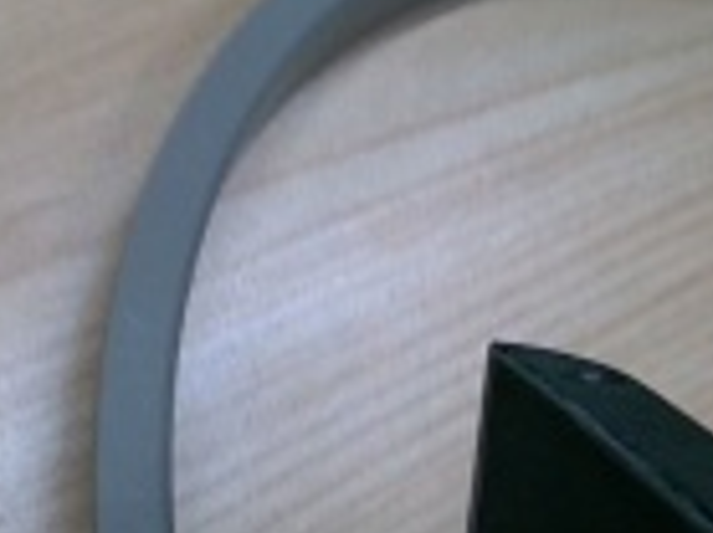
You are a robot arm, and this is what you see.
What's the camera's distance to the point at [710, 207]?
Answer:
6.8 inches.
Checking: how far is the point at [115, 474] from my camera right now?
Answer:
4.2 inches.
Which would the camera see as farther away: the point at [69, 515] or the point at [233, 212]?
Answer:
The point at [233, 212].
